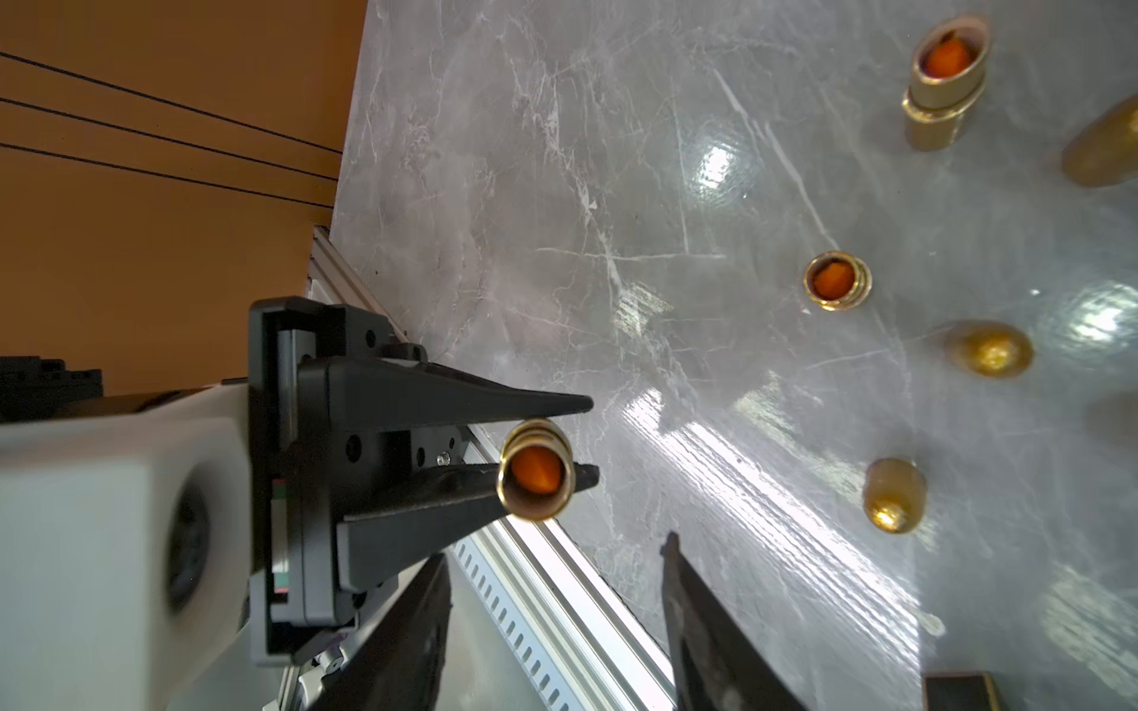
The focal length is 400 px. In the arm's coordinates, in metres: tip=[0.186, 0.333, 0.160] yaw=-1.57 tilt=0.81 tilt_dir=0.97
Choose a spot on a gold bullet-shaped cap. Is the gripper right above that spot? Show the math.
Gold bullet-shaped cap: at (895, 490)
Where the gripper would land: (746, 443)
Error right in the picture ≈ 0.060 m
Error up in the picture ≈ 0.001 m
Picture right, in the arm's axes = (cos(yaw), sin(yaw)) = (cos(-1.57), sin(-1.57)) = (0.001, -1.000)
Picture up, in the arm's axes = (-sin(yaw), cos(yaw)) = (1.000, 0.001)
Move = error right · picture right + error up · picture up = 0.060 · (0.001, -1.000) + 0.001 · (1.000, 0.001) = (0.001, -0.060) m
Goal = tip + move = (0.186, 0.333) + (0.001, -0.060) = (0.187, 0.273) m
Distance to move = √(0.001² + (-0.060)²) = 0.060 m
Lined up (within 0.02 m)? 0.060 ≥ 0.02, so no
